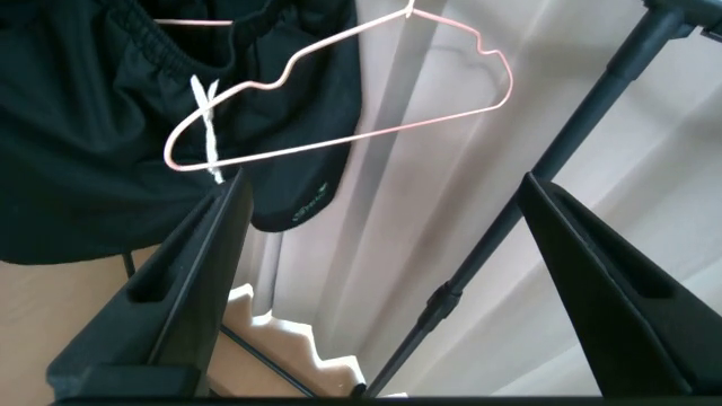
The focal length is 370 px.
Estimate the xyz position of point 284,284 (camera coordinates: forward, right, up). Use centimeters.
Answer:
(102.4, -21.1, -22.9)

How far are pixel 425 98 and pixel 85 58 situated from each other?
16.27 inches

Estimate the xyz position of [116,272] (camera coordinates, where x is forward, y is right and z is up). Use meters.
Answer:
(1.224, -0.829, -0.234)

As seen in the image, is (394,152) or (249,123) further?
(394,152)

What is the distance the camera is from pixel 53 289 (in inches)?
44.39

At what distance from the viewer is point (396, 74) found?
1.777ft

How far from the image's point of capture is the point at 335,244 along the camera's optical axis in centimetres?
90.1

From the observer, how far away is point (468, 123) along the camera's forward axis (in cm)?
54.4

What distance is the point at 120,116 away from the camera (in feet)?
1.319

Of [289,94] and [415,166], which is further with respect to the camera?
[415,166]

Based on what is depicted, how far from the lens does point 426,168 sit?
620 mm

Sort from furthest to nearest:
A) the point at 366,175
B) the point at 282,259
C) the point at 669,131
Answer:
1. the point at 282,259
2. the point at 366,175
3. the point at 669,131

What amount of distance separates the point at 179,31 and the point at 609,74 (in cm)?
41.3

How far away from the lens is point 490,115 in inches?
20.13

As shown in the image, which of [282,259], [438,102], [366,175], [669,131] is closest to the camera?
[669,131]

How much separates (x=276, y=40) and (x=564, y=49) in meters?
0.336

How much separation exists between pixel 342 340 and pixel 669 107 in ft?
3.133

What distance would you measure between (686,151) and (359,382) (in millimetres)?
1057

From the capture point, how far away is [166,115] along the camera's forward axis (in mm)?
415

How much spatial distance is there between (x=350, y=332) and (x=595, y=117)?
37.27 inches

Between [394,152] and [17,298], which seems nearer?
[394,152]

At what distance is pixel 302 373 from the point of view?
114.7 centimetres

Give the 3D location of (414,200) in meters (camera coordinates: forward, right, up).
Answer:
(0.678, 0.103, 0.007)
